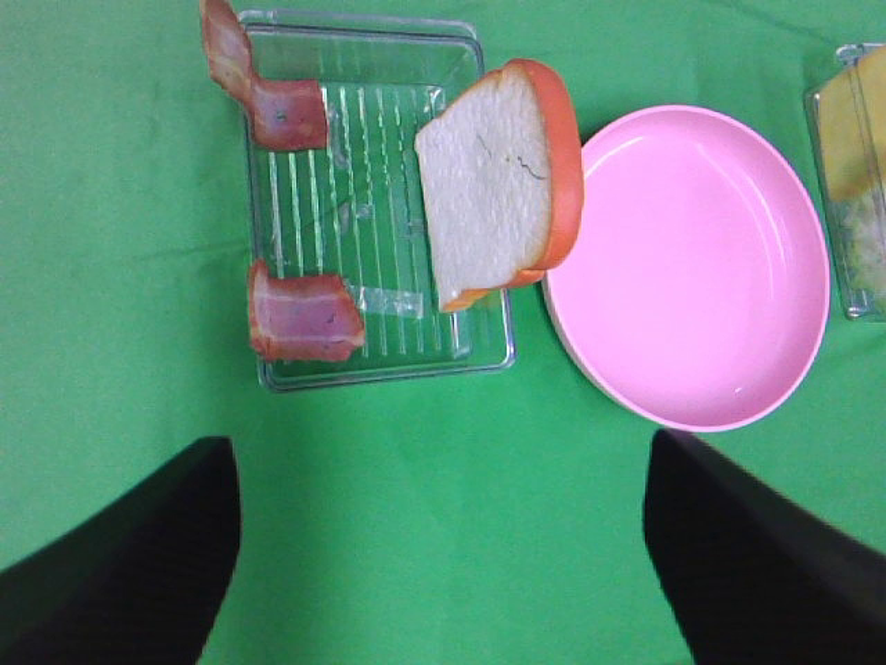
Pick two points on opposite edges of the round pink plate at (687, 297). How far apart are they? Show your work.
Real size ≈ 20.4 cm
Opposite edges: (651, 419), (737, 122)
Apparent size = √((737 - 651)² + (419 - 122)²) = 309 px
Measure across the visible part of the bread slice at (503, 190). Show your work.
Real size ≈ 10.2 cm
Opposite edges: (487, 73), (517, 284)
Apparent size = √((517 - 487)² + (284 - 73)²) = 213 px
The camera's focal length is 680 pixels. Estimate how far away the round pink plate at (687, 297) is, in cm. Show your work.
Distance from the camera = focal length · real size / apparent size = 680 · 20.4 / 309 = 44.9 cm
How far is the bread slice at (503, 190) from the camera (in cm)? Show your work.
Distance from the camera = focal length · real size / apparent size = 680 · 10.2 / 213 = 32.6 cm
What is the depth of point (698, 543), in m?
0.101
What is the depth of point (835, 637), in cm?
6.9
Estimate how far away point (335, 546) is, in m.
0.372
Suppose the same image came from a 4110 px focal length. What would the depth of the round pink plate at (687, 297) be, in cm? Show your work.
Distance from the camera = focal length · real size / apparent size = 4110 · 20.4 / 309 = 271.3 cm
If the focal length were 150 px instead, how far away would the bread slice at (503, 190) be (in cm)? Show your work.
Distance from the camera = focal length · real size / apparent size = 150 · 10.2 / 213 = 7.2 cm
